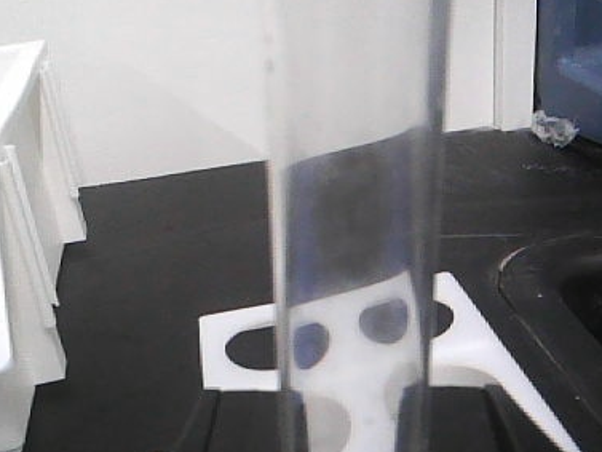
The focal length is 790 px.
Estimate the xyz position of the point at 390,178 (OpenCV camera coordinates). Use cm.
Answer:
(1.0, -0.5, 8.5)

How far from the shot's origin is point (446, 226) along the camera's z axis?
442mm

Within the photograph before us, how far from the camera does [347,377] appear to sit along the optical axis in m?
0.095

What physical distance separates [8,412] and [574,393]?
0.215 metres

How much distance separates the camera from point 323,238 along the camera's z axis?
0.288 ft

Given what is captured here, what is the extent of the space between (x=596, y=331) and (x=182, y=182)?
29.3 cm

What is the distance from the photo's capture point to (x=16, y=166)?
316 mm

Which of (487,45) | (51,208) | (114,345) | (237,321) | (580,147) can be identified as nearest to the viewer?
(237,321)

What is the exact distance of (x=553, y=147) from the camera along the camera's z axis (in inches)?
20.60

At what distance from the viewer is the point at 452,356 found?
0.273 meters

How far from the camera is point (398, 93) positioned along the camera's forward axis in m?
0.084

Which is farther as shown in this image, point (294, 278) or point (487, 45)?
point (487, 45)

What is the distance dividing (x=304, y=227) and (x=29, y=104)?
0.332 metres

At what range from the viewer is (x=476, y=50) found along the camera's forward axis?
55.4 cm

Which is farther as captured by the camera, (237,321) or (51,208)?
(51,208)

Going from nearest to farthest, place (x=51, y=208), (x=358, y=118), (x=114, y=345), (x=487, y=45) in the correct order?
1. (x=358, y=118)
2. (x=114, y=345)
3. (x=51, y=208)
4. (x=487, y=45)

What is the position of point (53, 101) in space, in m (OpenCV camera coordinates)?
(-0.133, -0.067, 0.441)

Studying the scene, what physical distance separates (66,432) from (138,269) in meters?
0.131

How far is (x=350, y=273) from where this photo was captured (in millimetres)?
90

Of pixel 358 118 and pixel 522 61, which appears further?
pixel 522 61

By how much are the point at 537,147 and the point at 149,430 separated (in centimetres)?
33.2

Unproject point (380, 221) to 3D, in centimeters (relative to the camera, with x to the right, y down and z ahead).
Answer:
(0.9, 0.0, 8.7)

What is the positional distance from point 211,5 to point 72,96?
110 mm
